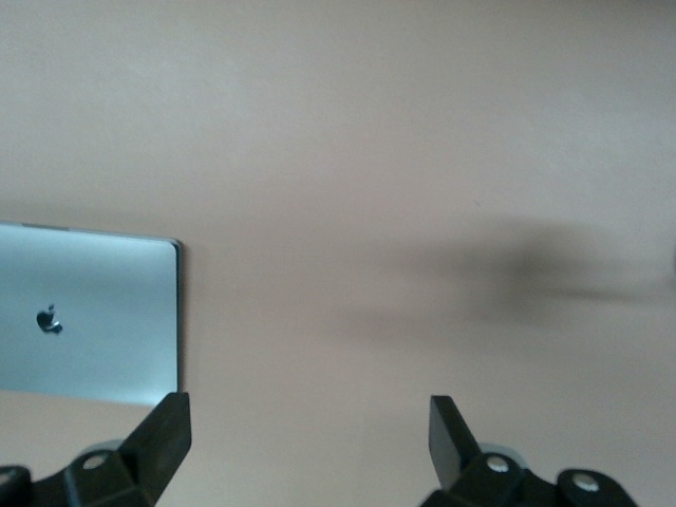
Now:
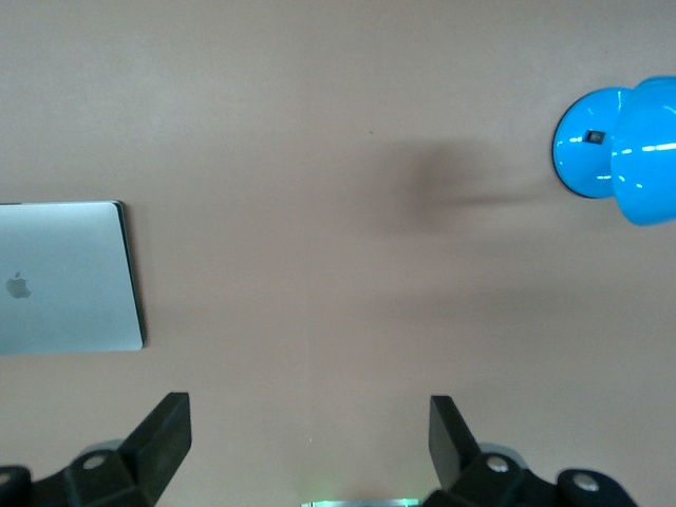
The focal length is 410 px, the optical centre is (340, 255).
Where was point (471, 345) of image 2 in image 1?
[547, 451]
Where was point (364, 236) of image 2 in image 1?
[449, 316]
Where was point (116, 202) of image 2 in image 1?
[175, 242]
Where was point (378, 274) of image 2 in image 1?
[456, 359]
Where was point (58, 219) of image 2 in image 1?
[107, 252]
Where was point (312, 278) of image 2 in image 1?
[381, 354]
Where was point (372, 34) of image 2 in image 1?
[497, 94]
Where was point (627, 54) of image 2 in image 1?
out of view
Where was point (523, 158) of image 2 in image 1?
[643, 254]
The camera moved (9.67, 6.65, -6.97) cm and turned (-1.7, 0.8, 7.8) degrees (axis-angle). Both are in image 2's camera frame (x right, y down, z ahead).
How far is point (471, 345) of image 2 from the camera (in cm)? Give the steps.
In image 1: (547, 451)
Lens distortion: small
With the camera's turn undone = (547, 451) rotated by (1.7, -0.8, -7.8) degrees = (561, 406)
Shift in x = 561 - 471 = 90 px
Pixels from centre = 561 - 340 = 221 px
Depth = (focal length · move right - pixels from centre · move ahead) / shift = (410 · 9.67 - 221 · (-6.97)) / 90 = (3964.7 - (-1540.37)) / 90 = 5505.07 / 90 = 61.2 cm
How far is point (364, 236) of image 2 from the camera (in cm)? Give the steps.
In image 1: (449, 316)
Lens distortion: small
With the camera's turn undone = (449, 316) rotated by (1.7, -0.8, -7.8) degrees = (449, 289)
Shift in x = 449 - 364 = 85 px
Pixels from centre = 449 - 340 = 109 px
Depth = (focal length · move right - pixels from centre · move ahead) / shift = (410 · 9.67 - 109 · (-6.97)) / 85 = (3964.7 - (-759.73)) / 85 = 4724.43 / 85 = 55.6 cm
